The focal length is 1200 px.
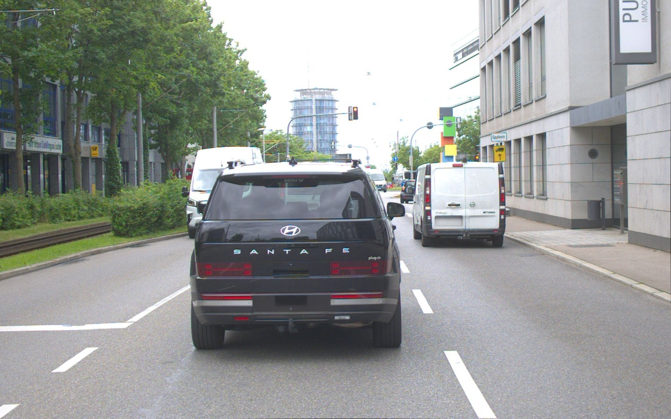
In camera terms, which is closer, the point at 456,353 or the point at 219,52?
the point at 456,353

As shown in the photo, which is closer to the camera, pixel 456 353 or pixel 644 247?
pixel 456 353

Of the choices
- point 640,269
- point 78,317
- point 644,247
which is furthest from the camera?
point 644,247

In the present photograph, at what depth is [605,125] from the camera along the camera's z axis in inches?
1181

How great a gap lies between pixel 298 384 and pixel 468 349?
235 cm

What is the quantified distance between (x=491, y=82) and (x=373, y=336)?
4524 centimetres

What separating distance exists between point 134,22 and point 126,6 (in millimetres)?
702

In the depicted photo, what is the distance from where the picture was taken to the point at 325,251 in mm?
9581

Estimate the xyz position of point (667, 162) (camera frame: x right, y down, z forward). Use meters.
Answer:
(6.47, -0.83, 23.16)

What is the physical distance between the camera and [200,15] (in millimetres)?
66494

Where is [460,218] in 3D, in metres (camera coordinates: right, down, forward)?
(2.78, 0.29, 26.29)

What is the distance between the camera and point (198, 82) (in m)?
62.7

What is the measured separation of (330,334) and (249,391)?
4.78 ft

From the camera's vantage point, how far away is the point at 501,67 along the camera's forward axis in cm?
5192

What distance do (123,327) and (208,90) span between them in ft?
196

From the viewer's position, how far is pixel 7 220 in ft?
118

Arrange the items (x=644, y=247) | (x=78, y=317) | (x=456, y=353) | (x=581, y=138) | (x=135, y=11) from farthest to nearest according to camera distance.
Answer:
(x=135, y=11), (x=581, y=138), (x=644, y=247), (x=78, y=317), (x=456, y=353)

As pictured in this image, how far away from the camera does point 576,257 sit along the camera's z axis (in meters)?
22.4

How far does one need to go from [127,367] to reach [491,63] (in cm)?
4550

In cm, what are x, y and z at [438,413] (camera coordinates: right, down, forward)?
(70, 138, 801)

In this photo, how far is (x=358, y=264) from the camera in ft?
31.6

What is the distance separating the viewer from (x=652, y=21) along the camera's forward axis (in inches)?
894

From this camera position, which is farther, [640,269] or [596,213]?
[596,213]
